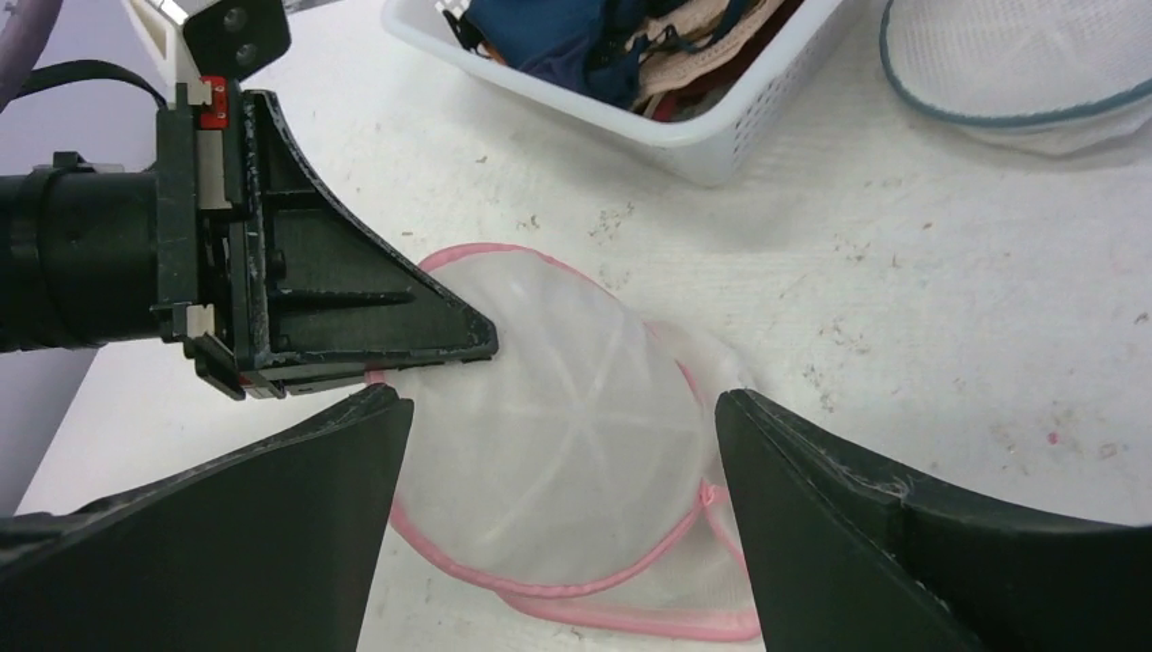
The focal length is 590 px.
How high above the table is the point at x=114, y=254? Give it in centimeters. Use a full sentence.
Measured up from the table, the point at x=114, y=254 is at 25.9cm.
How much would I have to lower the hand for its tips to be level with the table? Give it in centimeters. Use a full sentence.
The tool tip's height over the table is 21.3cm.
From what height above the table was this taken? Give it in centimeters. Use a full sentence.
The lens's height over the table is 34.4cm.
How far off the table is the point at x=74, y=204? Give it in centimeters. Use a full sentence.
Relative to the table, the height of the point at x=74, y=204 is 27.0cm.
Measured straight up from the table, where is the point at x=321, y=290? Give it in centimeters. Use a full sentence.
Relative to the table, the height of the point at x=321, y=290 is 21.5cm.
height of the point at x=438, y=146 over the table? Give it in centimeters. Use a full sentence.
Measured up from the table, the point at x=438, y=146 is at 0.0cm.
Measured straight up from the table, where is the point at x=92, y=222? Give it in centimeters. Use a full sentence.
Measured up from the table, the point at x=92, y=222 is at 26.6cm.
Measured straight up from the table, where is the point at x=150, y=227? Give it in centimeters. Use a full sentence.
The point at x=150, y=227 is 25.7cm above the table.
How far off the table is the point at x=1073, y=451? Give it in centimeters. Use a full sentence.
The point at x=1073, y=451 is 0.0cm above the table.
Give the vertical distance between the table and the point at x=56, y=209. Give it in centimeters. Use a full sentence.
The point at x=56, y=209 is 27.2cm above the table.
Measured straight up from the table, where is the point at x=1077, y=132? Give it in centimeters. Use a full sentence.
The point at x=1077, y=132 is 2.5cm above the table.
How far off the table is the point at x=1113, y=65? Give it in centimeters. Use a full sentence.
Relative to the table, the height of the point at x=1113, y=65 is 3.8cm.
